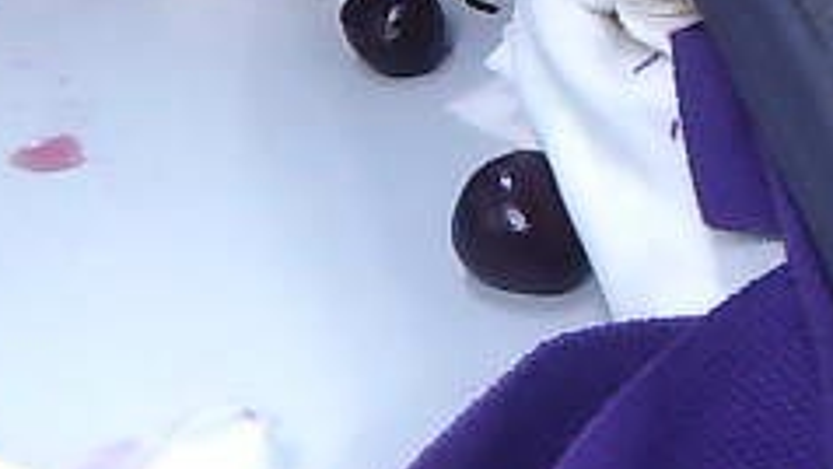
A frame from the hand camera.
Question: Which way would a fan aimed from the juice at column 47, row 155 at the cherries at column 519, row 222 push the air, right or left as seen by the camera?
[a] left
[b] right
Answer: [b] right

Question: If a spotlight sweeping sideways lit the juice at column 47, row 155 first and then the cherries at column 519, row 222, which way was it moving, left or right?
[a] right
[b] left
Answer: [a] right

